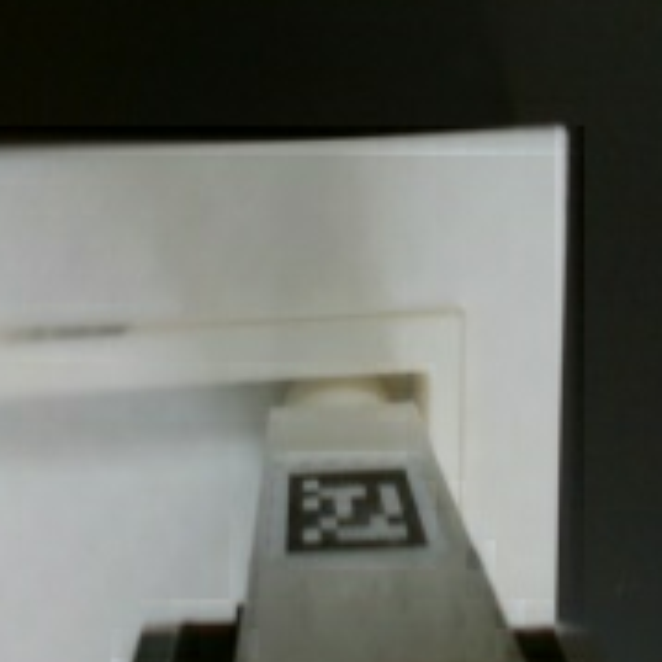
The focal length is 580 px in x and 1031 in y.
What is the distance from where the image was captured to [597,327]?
15.4 cm

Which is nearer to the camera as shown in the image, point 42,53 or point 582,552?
point 42,53

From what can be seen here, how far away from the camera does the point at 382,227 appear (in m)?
0.13

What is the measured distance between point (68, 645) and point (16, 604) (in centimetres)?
1.5

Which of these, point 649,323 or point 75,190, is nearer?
point 75,190

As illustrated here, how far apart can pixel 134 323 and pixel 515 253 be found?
87 mm

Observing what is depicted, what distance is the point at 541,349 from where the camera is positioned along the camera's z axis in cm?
13.5

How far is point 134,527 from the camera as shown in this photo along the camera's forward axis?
5.92 inches

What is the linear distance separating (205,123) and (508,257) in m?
0.07

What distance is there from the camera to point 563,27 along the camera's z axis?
5.71 inches

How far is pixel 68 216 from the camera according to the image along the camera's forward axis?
13.0cm

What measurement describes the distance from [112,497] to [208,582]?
0.091 feet

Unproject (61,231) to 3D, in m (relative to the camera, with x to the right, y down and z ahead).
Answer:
(-0.060, -0.013, 0.130)

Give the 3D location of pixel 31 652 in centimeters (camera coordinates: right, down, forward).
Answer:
(-7.9, 4.8, 15.3)

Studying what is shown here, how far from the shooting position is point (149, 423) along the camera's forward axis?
14.7 centimetres

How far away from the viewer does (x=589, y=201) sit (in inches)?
5.89

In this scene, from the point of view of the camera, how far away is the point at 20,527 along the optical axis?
0.15m

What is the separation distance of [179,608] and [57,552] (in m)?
0.03

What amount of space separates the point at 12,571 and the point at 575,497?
0.15 metres

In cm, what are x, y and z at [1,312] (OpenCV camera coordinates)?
(-7.6, -0.2, 13.4)

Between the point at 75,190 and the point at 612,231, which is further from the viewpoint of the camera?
the point at 612,231
